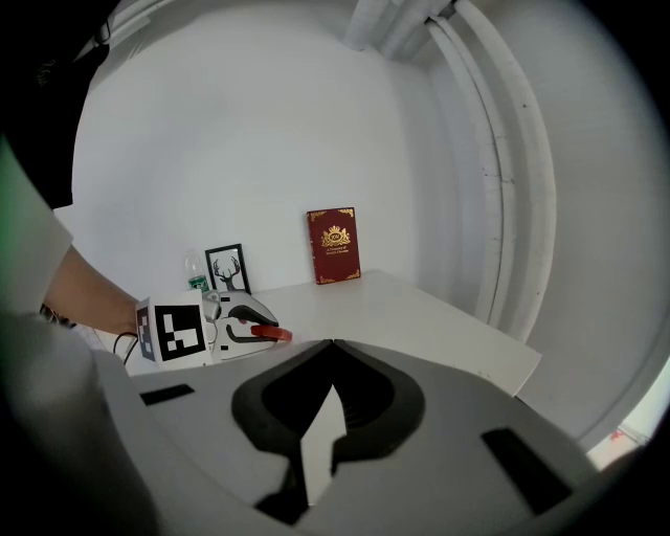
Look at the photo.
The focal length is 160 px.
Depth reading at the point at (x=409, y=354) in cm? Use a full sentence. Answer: The point at (x=409, y=354) has a depth from the camera of 22.1 centimeters.
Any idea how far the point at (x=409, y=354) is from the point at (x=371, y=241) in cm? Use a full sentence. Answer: Measured in 3D, the distance from the point at (x=409, y=354) to the point at (x=371, y=241) is 50.0 centimeters.
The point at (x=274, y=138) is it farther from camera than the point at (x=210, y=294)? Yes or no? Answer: yes
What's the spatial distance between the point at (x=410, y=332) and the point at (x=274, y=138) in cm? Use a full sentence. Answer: The real-world distance between the point at (x=410, y=332) and the point at (x=274, y=138) is approximately 76.0 centimeters.
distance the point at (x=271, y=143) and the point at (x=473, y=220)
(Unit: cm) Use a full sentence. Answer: distance from the point at (x=271, y=143) to the point at (x=473, y=220) is roughly 102.8 centimeters
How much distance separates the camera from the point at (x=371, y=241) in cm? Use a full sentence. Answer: Measured from the camera, the point at (x=371, y=241) is 65.8 centimeters away.
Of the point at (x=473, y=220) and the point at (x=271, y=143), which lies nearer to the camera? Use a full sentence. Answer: Comparing how far the point at (x=473, y=220) and the point at (x=271, y=143) are from the camera, the nearer is the point at (x=271, y=143).
